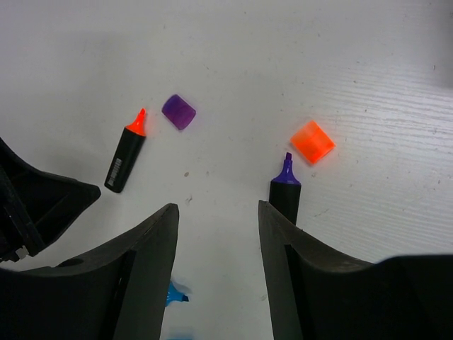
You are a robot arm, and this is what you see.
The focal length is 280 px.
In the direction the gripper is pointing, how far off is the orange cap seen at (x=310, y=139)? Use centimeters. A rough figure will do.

Around 10 cm to go.

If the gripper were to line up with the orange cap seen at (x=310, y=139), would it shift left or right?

Hmm, right.

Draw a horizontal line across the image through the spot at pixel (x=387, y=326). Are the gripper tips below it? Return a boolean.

False.

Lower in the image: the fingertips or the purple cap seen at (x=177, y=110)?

In the image, the fingertips appear lower than the purple cap seen at (x=177, y=110).

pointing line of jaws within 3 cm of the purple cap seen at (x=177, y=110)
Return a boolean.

false

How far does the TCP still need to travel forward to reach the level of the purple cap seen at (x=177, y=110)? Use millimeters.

About 155 mm along the axis.

